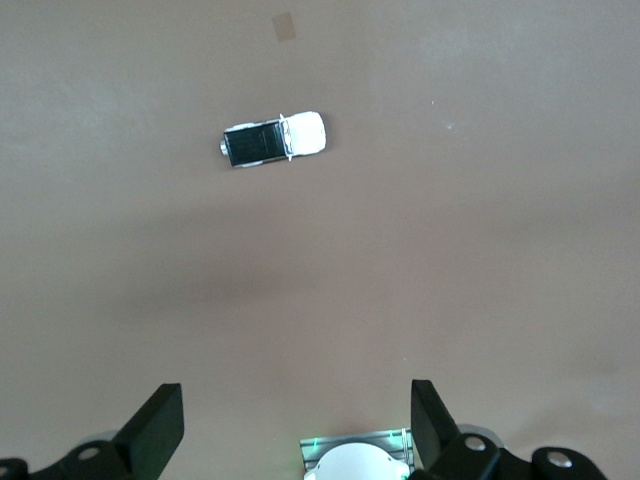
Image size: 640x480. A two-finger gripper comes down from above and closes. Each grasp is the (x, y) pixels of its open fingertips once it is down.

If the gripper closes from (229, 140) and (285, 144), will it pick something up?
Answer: No

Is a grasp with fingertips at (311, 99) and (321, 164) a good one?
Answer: No

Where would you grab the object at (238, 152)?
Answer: [[268, 112], [280, 166]]

